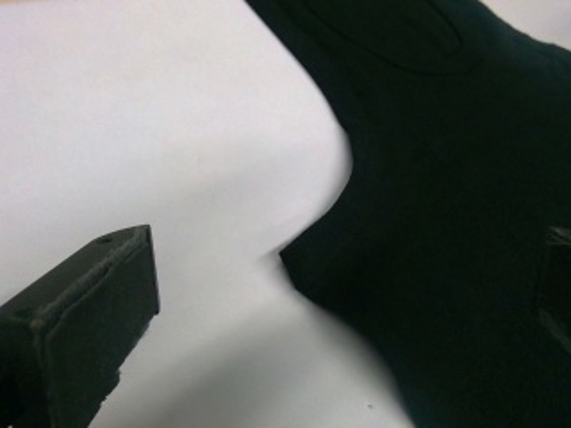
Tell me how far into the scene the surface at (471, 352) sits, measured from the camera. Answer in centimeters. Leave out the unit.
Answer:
15.1
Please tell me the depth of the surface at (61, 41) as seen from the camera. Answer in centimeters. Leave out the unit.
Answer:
19.7
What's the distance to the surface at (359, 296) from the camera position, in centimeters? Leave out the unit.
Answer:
15.3
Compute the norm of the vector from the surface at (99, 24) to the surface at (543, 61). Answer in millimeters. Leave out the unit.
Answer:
312
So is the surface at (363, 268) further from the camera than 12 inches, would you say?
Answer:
no
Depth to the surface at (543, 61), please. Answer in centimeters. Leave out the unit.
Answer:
29.0
